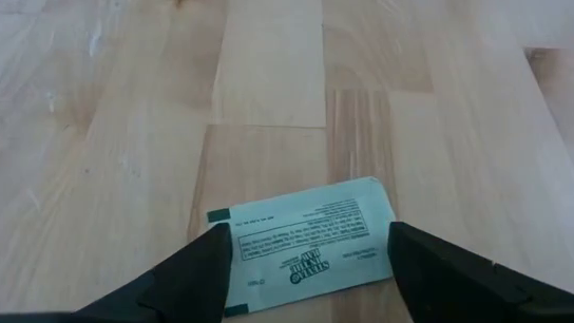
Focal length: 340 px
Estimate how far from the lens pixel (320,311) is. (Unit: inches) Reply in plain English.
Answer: Relative to the camera, pixel (320,311) sits at a depth of 3.4 inches.
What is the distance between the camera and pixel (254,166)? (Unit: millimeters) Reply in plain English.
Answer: The camera sees pixel (254,166) at a depth of 106 millimeters.
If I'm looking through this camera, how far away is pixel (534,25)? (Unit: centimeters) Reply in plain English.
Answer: The distance between the lens and pixel (534,25) is 14.1 centimeters.
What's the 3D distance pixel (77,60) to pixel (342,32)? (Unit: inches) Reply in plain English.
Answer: The distance from pixel (77,60) to pixel (342,32) is 4.0 inches.
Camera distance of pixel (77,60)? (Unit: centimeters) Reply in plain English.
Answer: Pixel (77,60) sits 12.5 centimeters from the camera.
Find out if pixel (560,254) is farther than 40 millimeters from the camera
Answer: yes
